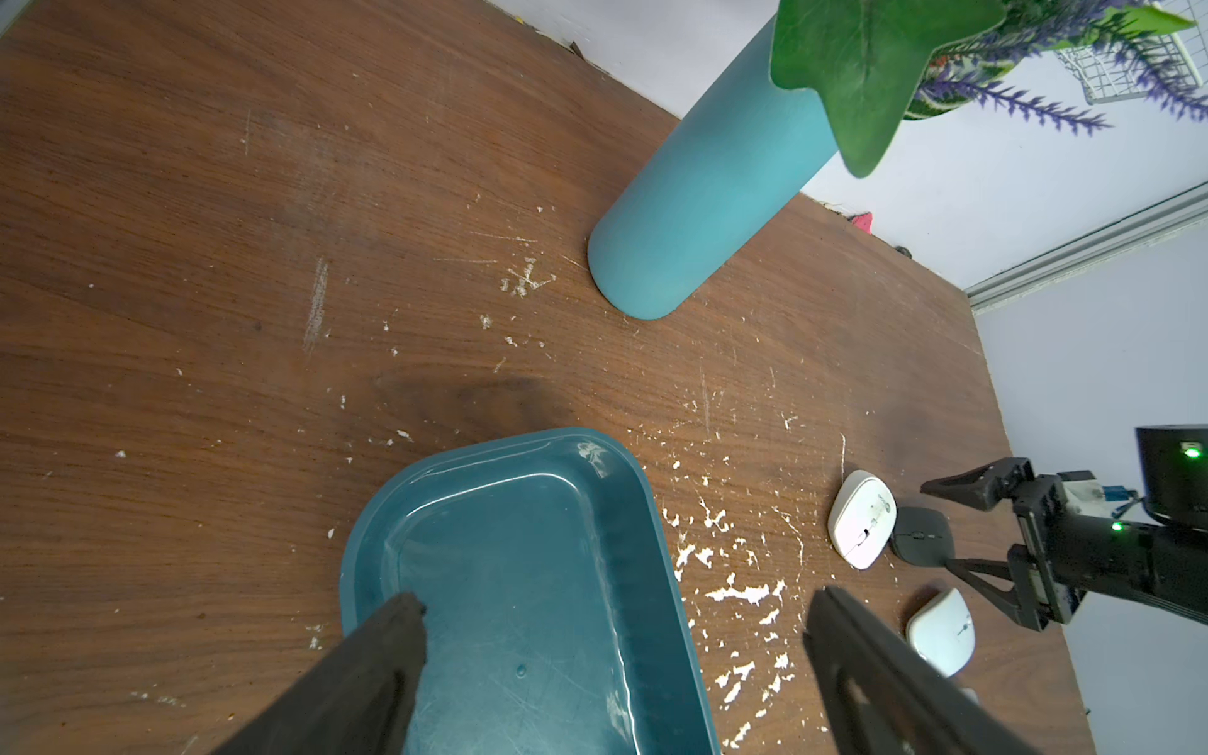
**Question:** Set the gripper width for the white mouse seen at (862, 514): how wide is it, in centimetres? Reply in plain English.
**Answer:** About 6.1 cm, judging by the image.

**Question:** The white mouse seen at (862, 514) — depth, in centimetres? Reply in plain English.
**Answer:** I'd estimate 41.0 cm.

